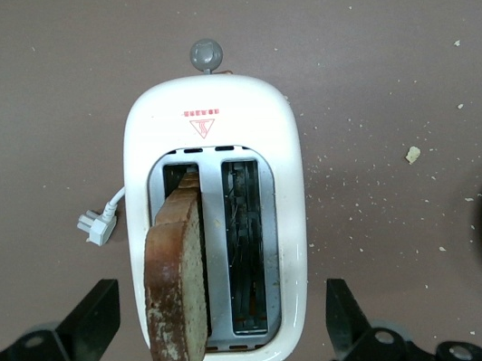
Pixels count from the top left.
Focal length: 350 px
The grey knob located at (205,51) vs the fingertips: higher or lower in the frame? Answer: higher
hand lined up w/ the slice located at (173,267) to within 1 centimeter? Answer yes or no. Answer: no
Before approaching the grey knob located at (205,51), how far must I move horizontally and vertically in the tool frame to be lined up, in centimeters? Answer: left by 1.9 centimeters, up by 12.9 centimeters
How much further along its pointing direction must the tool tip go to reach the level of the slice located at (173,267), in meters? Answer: 0.015 meters
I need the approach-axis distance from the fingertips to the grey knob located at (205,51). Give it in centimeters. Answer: 10.2 centimeters
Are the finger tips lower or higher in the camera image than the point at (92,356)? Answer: higher
